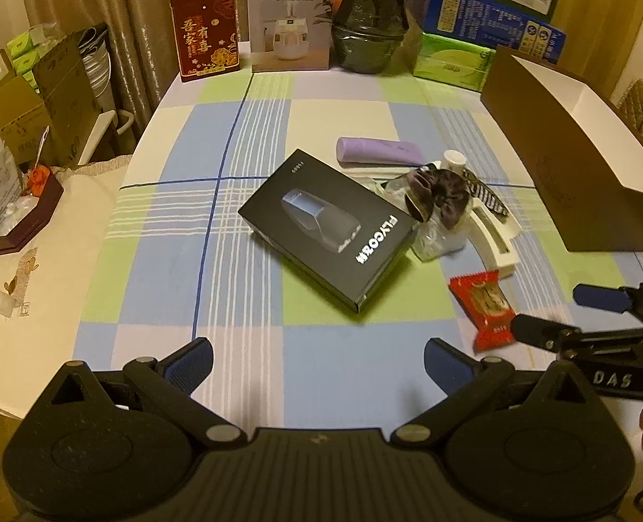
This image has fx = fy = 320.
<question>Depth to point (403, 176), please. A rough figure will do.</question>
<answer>34 cm</answer>
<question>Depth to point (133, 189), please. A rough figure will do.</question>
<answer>33 cm</answer>
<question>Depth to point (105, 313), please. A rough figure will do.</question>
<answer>24 cm</answer>
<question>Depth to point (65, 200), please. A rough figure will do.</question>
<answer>67 cm</answer>
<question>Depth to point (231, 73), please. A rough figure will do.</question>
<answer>48 cm</answer>
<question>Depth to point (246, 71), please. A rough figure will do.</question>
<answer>48 cm</answer>
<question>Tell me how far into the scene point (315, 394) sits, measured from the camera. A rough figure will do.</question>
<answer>22 cm</answer>
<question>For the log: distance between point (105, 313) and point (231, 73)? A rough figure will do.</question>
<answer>44 cm</answer>
